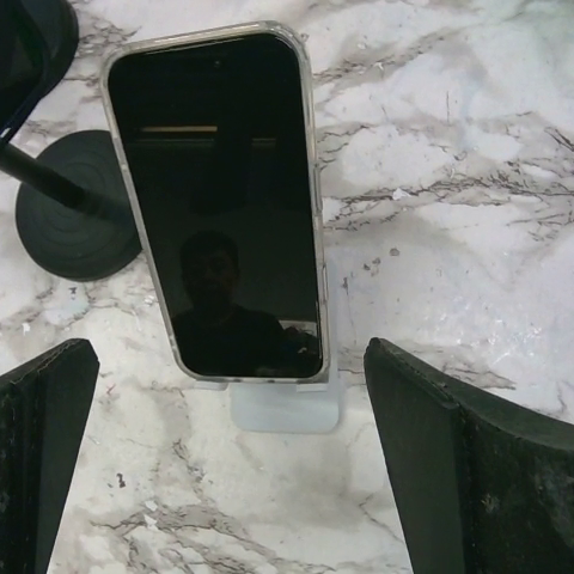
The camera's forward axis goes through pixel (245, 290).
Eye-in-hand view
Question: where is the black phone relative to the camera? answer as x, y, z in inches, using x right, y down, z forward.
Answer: [-0.5, -2.5, 6.5]

